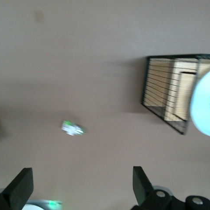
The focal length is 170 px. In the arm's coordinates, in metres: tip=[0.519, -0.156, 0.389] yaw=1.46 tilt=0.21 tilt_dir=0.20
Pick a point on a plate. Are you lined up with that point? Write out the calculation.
Plate: at (209, 109)
Where the gripper would land: (82, 90)
Offset right in the picture ≈ 0.310 m
Offset up in the picture ≈ -0.024 m
Picture right, in the arm's axes = (cos(yaw), sin(yaw)) = (cos(1.46), sin(1.46)) = (0.111, 0.994)
Picture up, in the arm's axes = (-sin(yaw), cos(yaw)) = (-0.994, 0.111)
Move = offset right × picture right + offset up × picture up = 0.310 × (0.111, 0.994) + (-0.024) × (-0.994, 0.111) = (0.058, 0.305) m
Goal = tip + move = (0.519, -0.156) + (0.058, 0.305) = (0.577, 0.149) m
Distance to move = √(0.058² + 0.305²) = 0.310 m
Lined up (within 0.02 m)? 0.310 ≥ 0.02, so no
